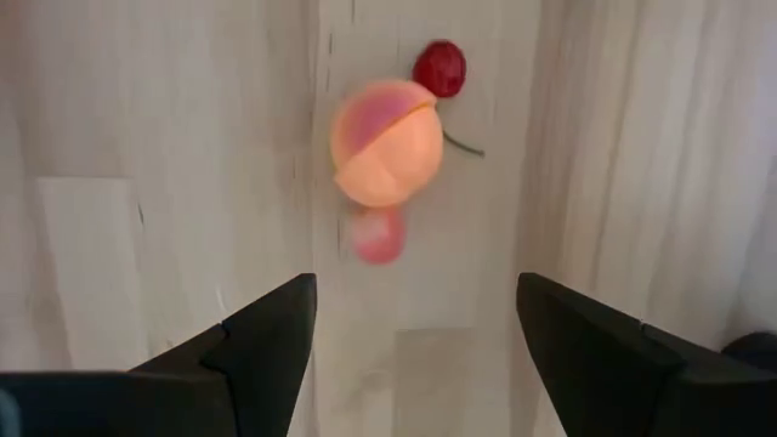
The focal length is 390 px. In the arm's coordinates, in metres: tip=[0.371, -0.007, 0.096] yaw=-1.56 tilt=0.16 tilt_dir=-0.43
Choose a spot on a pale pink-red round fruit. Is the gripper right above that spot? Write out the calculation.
Pale pink-red round fruit: at (376, 223)
Spot straight below the gripper: (395, 219)
Offset right in the image ≈ -0.010 m
Offset up in the image ≈ -0.003 m
Image right, in the arm's axes = (cos(yaw), sin(yaw)) = (cos(-1.56), sin(-1.56)) = (0.011, -1.000)
Image up, in the arm's axes = (-sin(yaw), cos(yaw)) = (1.000, 0.011)
Move = offset right × image right + offset up × image up = -0.010 × (0.011, -1.000) + (-0.003) × (1.000, 0.011) = (-0.003, 0.010) m
Goal = tip + move = (0.371, -0.007) + (-0.003, 0.010) = (0.368, 0.003) m
Distance to move = √((-0.003)² + 0.010²) = 0.010 m
Lined up (within 0.02 m)? 0.010 < 0.02, so yes
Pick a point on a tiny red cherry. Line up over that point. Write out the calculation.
Tiny red cherry: at (441, 62)
Spot straight below the gripper: (395, 219)
Offset right in the image ≈ 0.020 m
Offset up in the image ≈ 0.074 m
Image right, in the arm's axes = (cos(yaw), sin(yaw)) = (cos(-1.56), sin(-1.56)) = (0.011, -1.000)
Image up, in the arm's axes = (-sin(yaw), cos(yaw)) = (1.000, 0.011)
Move = offset right × image right + offset up × image up = 0.020 × (0.011, -1.000) + 0.074 × (1.000, 0.011) = (0.074, -0.019) m
Goal = tip + move = (0.371, -0.007) + (0.074, -0.019) = (0.445, -0.026) m
Distance to move = √(0.074² + (-0.019)²) = 0.076 m
Lined up already (within 0.02 m)? 0.076 ≥ 0.02, so no
